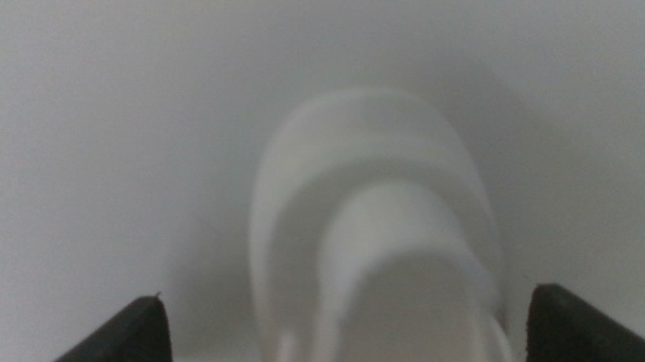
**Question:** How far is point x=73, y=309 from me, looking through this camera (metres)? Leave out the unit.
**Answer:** 0.137

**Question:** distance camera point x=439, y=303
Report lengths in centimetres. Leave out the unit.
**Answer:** 12.0

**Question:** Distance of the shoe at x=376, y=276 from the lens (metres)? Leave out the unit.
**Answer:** 0.119

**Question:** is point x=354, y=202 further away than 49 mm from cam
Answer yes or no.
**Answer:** Yes

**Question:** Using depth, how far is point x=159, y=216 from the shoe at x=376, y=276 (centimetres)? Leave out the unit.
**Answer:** 5.1

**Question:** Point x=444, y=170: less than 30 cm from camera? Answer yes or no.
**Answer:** Yes

